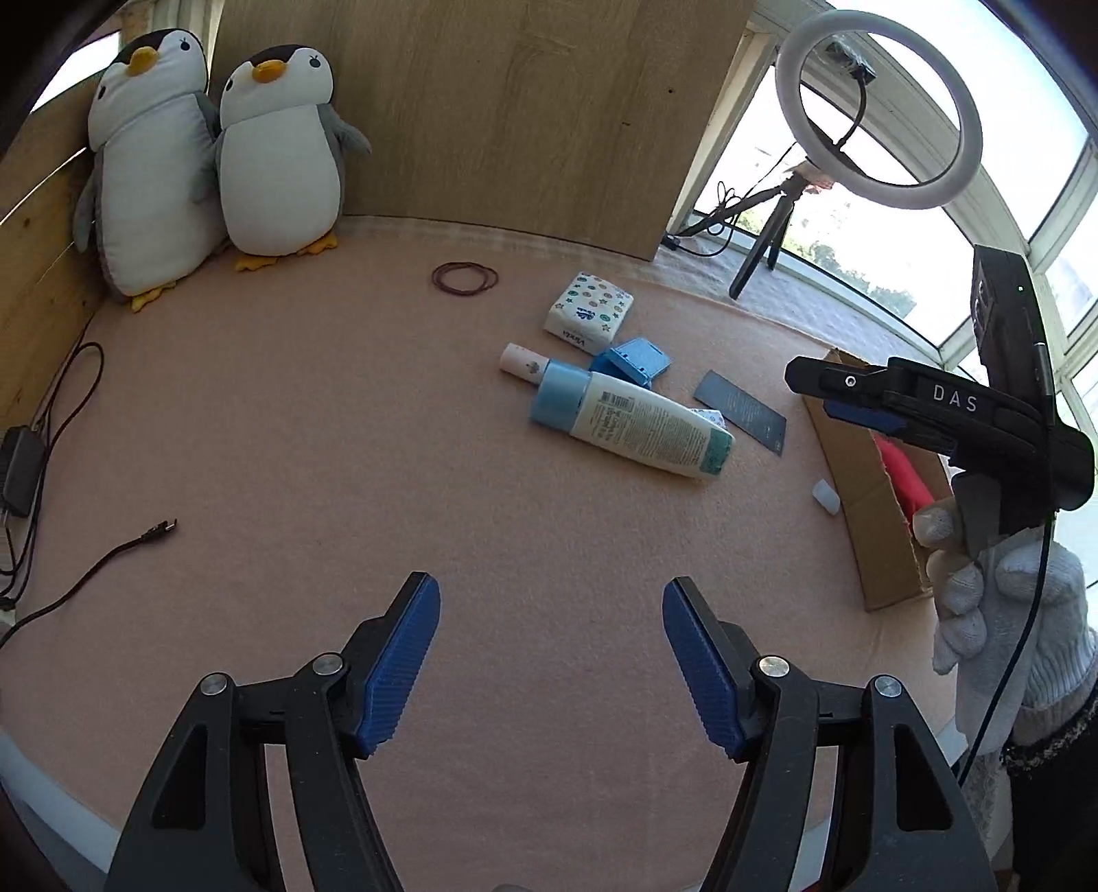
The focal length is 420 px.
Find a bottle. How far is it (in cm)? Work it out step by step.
Location: (632, 429)
Endpoints: (619, 455), (644, 389)
Apparent size = √((644 − 619)² + (455 − 389)²) = 71 px
True size ≈ 4.7 cm
Depth = focal length × true size / apparent size = 420 × 4.7 / 71 = 27.8 cm
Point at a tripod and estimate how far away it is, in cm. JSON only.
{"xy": [782, 210], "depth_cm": 40.2}
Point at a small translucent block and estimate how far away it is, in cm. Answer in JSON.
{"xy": [825, 496], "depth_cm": 32.2}
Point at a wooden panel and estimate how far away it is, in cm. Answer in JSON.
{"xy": [495, 117], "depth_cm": 30.7}
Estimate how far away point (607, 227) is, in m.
0.414
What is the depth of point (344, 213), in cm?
36.1
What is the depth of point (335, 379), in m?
0.262
